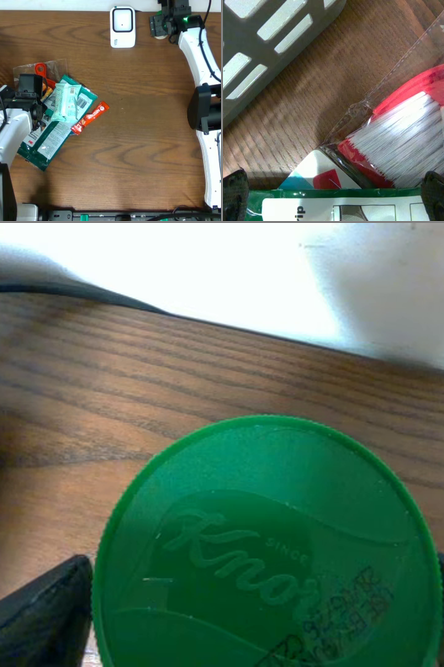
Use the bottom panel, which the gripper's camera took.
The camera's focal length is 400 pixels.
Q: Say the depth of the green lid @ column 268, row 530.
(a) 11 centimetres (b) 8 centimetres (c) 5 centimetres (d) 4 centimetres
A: b
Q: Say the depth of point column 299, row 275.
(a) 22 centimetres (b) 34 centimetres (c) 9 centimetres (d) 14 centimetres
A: d
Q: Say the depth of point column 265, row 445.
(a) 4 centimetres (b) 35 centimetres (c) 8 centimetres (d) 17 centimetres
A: c
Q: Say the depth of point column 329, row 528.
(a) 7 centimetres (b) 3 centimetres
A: a
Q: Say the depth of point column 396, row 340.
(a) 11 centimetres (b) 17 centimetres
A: b
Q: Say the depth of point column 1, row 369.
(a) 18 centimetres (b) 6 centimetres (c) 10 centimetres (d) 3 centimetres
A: a
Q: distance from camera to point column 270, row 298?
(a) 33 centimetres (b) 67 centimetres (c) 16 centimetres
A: c
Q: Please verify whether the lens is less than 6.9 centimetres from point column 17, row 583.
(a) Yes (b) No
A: b
